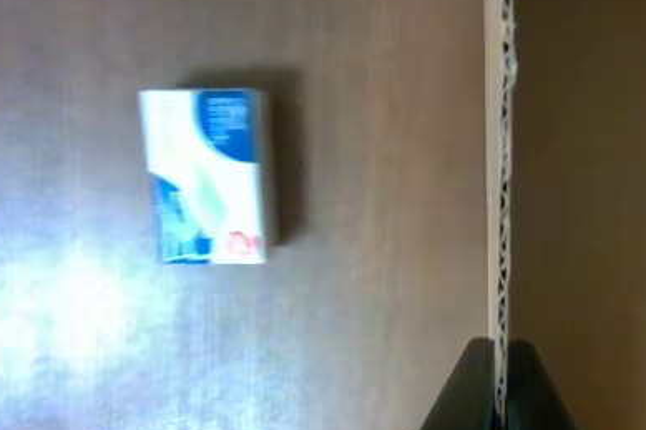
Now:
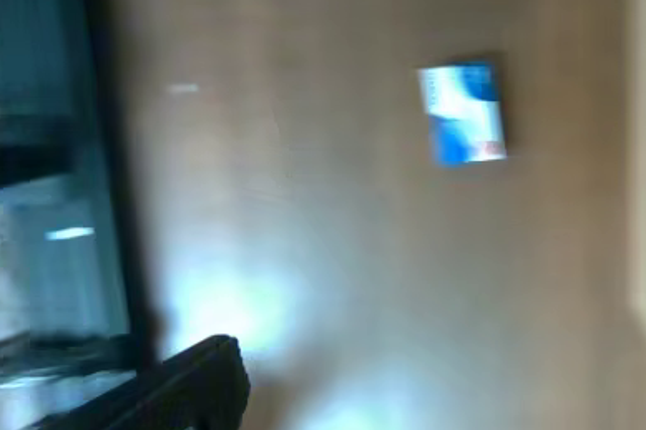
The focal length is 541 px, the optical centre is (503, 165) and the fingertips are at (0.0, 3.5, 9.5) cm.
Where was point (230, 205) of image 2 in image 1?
out of view
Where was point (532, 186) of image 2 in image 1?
[317, 308]
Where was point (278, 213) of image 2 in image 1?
out of view
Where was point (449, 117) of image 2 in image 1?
[175, 182]
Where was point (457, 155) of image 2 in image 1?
[184, 251]
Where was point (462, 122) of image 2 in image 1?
[196, 195]
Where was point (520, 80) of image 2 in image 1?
[322, 125]
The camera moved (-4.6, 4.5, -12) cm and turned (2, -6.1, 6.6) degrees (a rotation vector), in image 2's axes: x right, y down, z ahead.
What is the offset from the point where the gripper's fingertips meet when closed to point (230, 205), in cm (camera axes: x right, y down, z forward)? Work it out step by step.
Same point in image 1: out of view, so can't triangulate
Estimated depth ≈ 30.9 cm
Right of the camera = (x − centre x) × depth / focal length = (230 − 503) × 30.9 / 541 = -15.6 cm
Down from the camera = (y − centre y) × depth / focal length = (205 − 165) × 30.9 / 541 = 2.3 cm
Offset = (right, down, depth) − fingertips = (-15.6, 2.3, 30.9) − (0.0, 3.5, 9.5) = (-15.6, -1.2, 21.4) cm
Would the fingertips close on that exact spot? no
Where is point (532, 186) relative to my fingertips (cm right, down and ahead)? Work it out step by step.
Same point in image 1: (317, 308)
Lens distortion: small
With the camera's turn undone = (317, 308) rotated by (-2, 6.1, -6.6) degrees = (396, 341)
Parallax in y = 341 − 186 = 155 px
Pixels from centre = 341 − 165 = 176 px
Depth = (focal length × move down − pixels from centre × move ahead) / parallax = (541 × 4.5 − 176 × (-12)) / 155 = (2434.5 − (-2112)) / 155 = 4546.5 / 155 = 29.3 cm
Right of the camera = (x − centre x) × depth / focal length = (532 − 503) × 29.3 / 541 = 1.6 cm
Down from the camera = (y − centre y) × depth / focal length = (186 − 165) × 29.3 / 541 = 1.1 cm
Offset = (right, down, depth) − fingertips = (1.6, 1.1, 29.3) − (0.0, 3.5, 9.5) = (1.6, -2.4, 19.8) cm
Would the fingertips close on that exact spot? no
